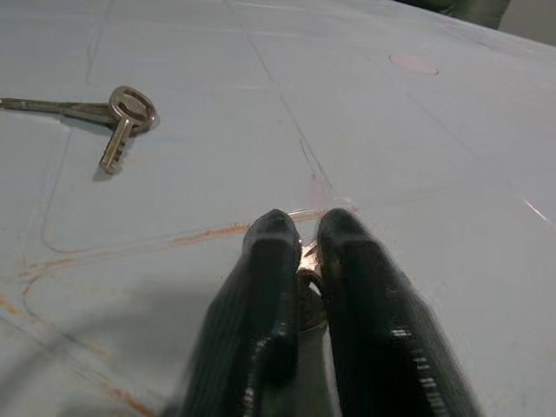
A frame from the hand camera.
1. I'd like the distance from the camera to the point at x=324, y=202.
Depth: 0.15 m.
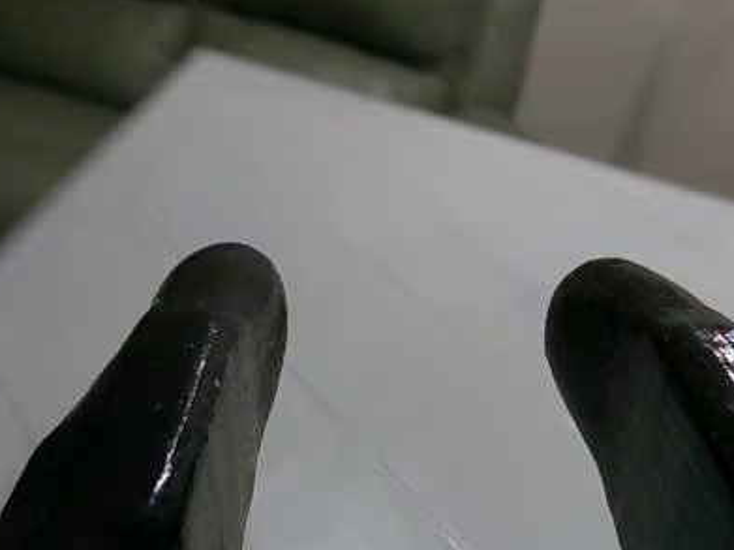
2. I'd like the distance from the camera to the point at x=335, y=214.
Depth: 0.51 m.
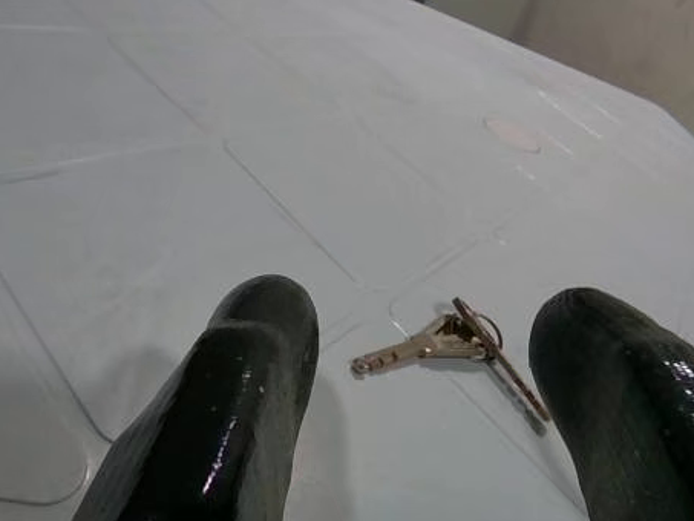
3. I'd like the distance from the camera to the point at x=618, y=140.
Depth: 0.62 m.
